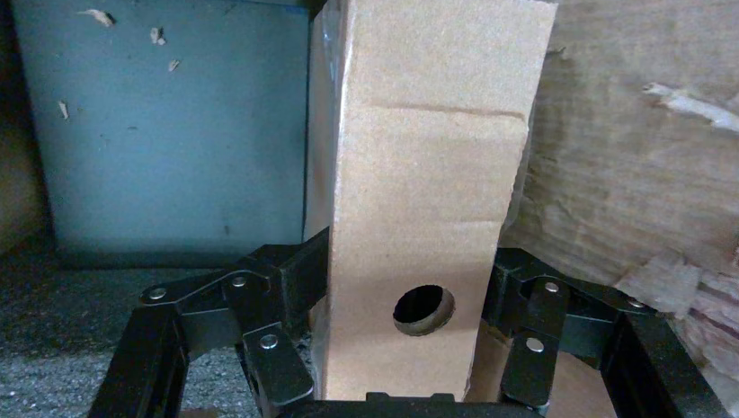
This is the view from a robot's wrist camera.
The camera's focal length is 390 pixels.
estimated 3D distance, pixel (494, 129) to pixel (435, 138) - 17 mm
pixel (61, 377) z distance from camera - 188 mm
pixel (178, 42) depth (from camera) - 236 mm
